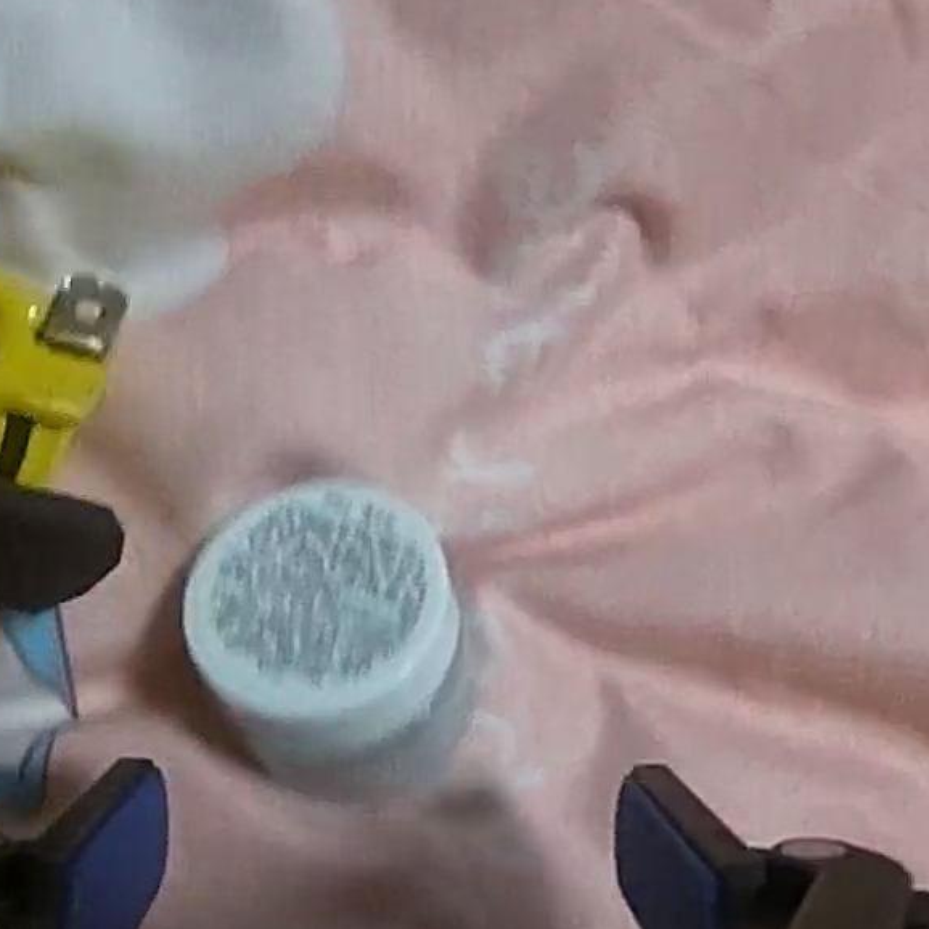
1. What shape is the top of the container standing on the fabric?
Round
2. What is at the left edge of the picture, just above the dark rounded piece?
It is a yellow object with a small metal piece at its end.
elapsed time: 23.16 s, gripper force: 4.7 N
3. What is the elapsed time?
23.16 s
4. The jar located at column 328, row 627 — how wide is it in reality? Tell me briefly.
Best guess: 4.2 centimetres.
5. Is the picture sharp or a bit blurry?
A bit blurry
